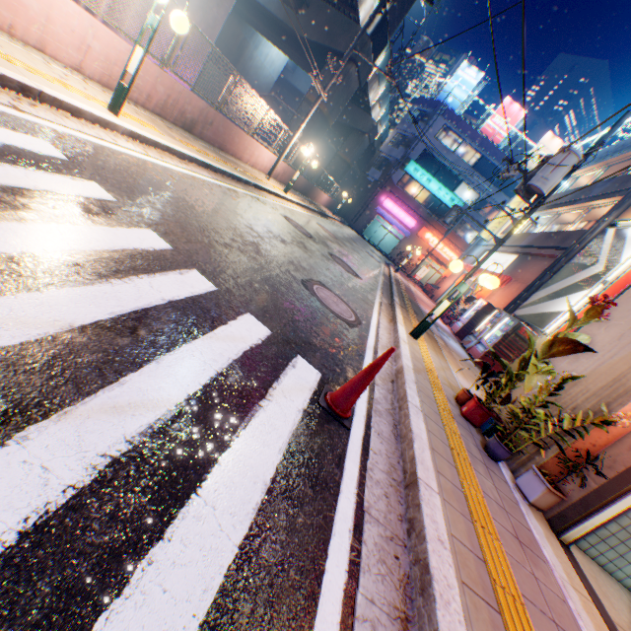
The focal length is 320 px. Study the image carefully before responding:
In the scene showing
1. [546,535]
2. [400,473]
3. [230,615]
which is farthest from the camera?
[546,535]

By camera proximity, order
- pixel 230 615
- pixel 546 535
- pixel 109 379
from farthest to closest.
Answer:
1. pixel 546 535
2. pixel 109 379
3. pixel 230 615

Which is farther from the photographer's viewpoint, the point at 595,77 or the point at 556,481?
the point at 595,77

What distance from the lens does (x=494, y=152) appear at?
33.8 meters

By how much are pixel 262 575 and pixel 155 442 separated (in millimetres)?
839

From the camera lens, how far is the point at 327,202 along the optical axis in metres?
30.3

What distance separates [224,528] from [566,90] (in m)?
101

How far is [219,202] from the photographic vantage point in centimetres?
649

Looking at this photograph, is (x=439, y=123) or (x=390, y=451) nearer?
(x=390, y=451)

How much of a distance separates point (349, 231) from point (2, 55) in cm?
2823

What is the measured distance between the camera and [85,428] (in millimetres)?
1498

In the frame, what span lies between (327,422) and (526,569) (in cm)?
207

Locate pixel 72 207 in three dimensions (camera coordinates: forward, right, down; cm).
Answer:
(287, -221, -98)

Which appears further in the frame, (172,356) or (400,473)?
(400,473)

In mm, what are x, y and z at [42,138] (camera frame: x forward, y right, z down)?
(3562, -3078, -1998)

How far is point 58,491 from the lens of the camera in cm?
125

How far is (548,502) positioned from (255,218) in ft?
24.0

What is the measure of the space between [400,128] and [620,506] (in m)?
41.6

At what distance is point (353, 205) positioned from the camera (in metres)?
39.0

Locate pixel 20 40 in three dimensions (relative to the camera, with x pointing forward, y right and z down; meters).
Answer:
(5.14, -4.81, -4.48)

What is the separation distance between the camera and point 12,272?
1.91m

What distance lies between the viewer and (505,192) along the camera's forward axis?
35.0 meters

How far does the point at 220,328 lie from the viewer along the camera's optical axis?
9.52ft
